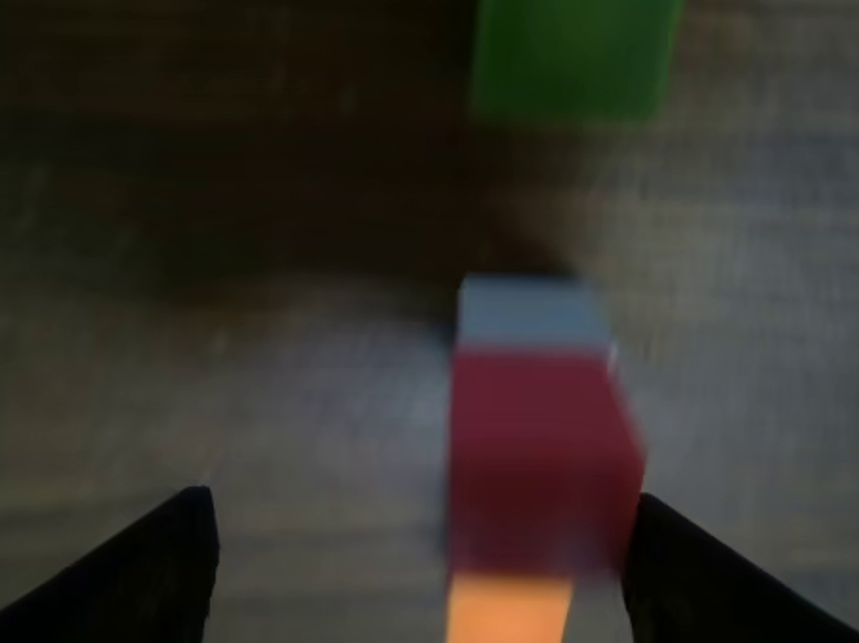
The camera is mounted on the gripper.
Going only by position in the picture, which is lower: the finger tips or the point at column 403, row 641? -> the point at column 403, row 641
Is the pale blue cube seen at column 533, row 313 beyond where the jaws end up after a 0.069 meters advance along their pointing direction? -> no
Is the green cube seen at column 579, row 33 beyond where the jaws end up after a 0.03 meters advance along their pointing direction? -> no
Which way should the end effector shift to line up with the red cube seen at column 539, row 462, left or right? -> right
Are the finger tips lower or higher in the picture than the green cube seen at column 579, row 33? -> lower
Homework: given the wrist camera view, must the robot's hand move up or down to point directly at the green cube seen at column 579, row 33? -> up
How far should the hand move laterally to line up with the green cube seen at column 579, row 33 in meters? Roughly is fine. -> right: 0.02 meters
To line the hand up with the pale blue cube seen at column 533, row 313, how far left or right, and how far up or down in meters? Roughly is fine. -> right: 0.02 meters / up: 0.02 meters
